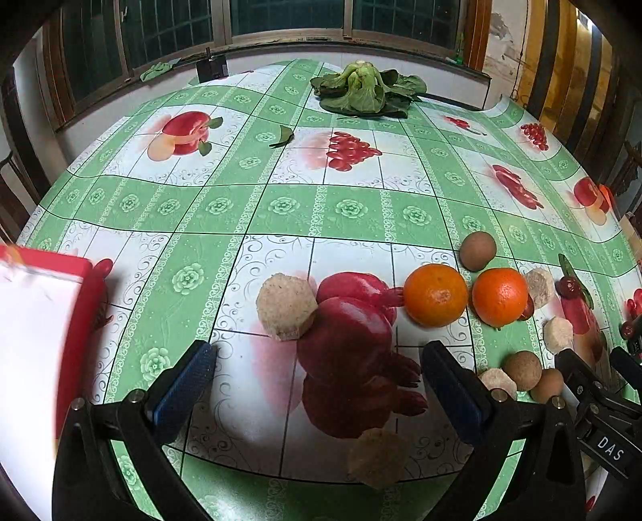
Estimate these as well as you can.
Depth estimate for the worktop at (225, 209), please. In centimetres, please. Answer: That's 16.9 centimetres.
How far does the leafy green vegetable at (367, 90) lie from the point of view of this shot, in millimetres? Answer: It's 273 millimetres away.
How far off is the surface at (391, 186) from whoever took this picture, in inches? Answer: About 7.2 inches from the camera.
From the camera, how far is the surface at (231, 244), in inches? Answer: Its depth is about 5.8 inches.
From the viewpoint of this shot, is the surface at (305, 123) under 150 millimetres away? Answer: no
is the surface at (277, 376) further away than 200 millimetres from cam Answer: no
